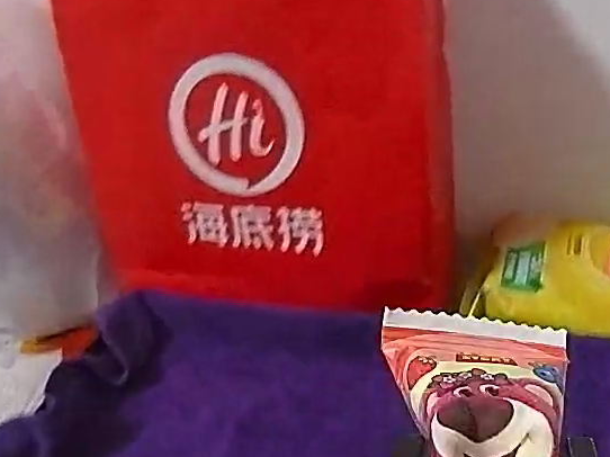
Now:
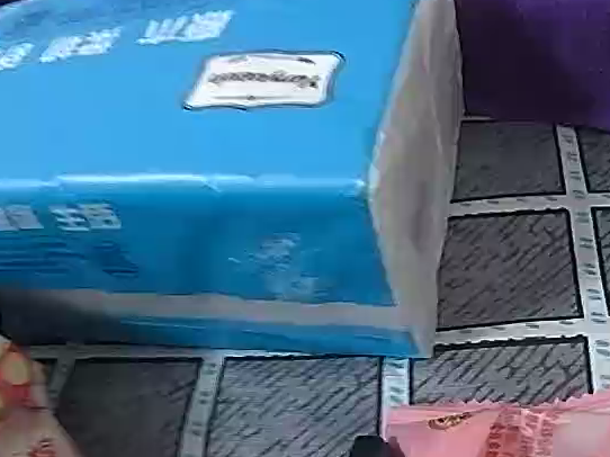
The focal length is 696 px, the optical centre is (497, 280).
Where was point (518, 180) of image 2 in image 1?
out of view
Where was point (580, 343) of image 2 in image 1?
out of view
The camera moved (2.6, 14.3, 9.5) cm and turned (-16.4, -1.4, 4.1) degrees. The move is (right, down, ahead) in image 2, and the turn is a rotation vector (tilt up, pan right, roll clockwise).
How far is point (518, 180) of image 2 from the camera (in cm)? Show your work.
Same point in image 1: out of view, so can't triangulate
Depth by eye ≈ 17.5 cm
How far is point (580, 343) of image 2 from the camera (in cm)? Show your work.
Same point in image 1: out of view, so can't triangulate
Depth by eye ≈ 14.3 cm
